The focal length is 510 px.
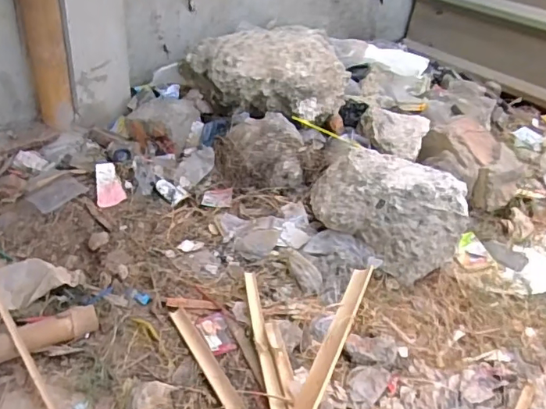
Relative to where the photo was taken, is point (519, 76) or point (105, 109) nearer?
point (105, 109)

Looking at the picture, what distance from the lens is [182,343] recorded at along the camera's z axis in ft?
3.089

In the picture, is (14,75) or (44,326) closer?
(44,326)

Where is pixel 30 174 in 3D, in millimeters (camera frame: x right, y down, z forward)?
(-601, -75, 1242)

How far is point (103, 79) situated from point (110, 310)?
72.4 cm

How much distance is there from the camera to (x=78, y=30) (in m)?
1.286

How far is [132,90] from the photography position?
148.2cm

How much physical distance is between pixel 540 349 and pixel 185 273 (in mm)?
743

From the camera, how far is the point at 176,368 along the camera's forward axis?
35.35 inches

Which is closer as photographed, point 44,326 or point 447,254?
point 44,326

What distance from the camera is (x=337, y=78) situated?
54.54 inches

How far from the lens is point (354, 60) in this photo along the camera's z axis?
5.748ft

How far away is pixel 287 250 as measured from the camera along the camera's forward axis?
114.6 centimetres

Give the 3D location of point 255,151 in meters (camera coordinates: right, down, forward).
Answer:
(-0.043, -0.132, 1.274)

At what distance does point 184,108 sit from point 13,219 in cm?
52.6

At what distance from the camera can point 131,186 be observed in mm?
1263

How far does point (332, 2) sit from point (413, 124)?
65.4cm

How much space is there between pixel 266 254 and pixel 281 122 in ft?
1.208

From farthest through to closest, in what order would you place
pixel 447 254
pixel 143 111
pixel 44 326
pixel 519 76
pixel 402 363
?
pixel 519 76, pixel 143 111, pixel 447 254, pixel 402 363, pixel 44 326

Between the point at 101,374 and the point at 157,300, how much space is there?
7.37 inches

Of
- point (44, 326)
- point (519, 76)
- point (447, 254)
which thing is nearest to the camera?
point (44, 326)

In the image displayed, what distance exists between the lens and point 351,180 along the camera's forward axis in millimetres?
1152

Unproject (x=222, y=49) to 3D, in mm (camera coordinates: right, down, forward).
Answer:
(-138, -420, 1374)
